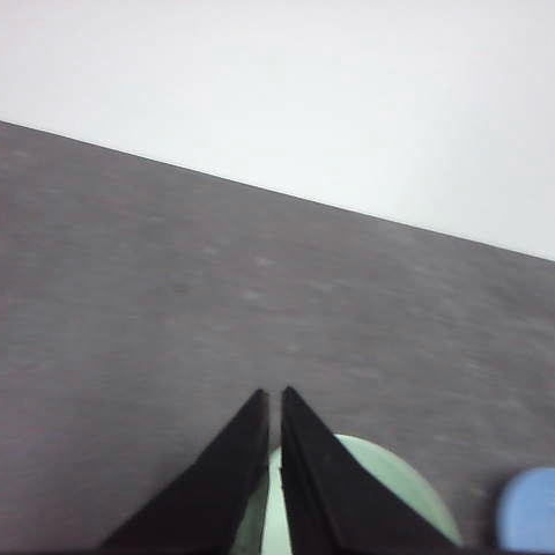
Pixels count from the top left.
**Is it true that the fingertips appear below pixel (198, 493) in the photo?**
no

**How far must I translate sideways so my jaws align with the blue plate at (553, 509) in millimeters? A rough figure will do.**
239 right

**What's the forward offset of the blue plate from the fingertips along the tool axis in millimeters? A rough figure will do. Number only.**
252

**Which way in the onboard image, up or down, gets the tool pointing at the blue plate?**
down

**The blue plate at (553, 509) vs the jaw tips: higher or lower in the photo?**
lower

